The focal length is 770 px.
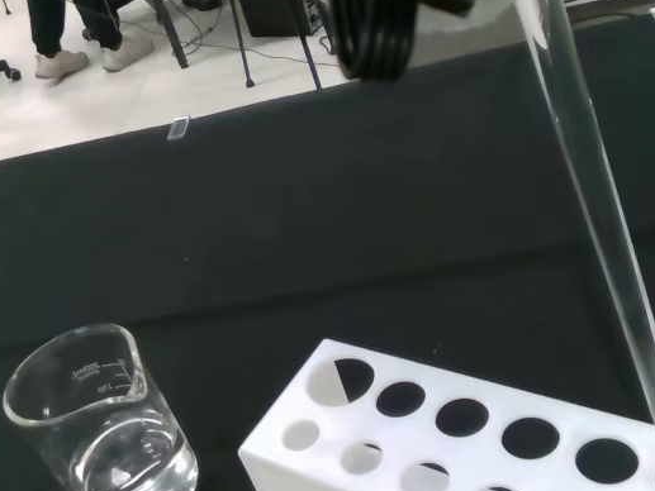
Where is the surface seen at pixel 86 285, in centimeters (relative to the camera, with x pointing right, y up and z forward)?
(-19.4, -3.2, 63.1)

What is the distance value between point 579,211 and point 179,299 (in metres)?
0.298

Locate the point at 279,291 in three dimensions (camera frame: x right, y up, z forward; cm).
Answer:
(-3.5, -3.3, 55.8)

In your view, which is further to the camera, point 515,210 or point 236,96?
point 236,96

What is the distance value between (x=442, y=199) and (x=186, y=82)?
2.535 m

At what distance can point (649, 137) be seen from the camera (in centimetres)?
59.6

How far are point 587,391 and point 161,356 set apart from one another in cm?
27.9

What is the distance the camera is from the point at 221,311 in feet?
1.826

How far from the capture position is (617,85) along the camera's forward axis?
672 mm

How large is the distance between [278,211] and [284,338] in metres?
0.160

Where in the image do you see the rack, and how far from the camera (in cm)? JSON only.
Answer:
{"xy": [485, 451], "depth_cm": 29.8}

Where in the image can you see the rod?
(606, 217)

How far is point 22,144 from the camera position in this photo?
2921 millimetres

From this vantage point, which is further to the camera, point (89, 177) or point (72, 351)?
point (89, 177)

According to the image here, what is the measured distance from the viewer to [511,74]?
73.9 cm

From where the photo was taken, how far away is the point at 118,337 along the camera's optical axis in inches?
16.14

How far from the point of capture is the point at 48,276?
2.156 ft

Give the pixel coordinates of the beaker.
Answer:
(98,446)

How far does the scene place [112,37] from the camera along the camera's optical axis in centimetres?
321.9
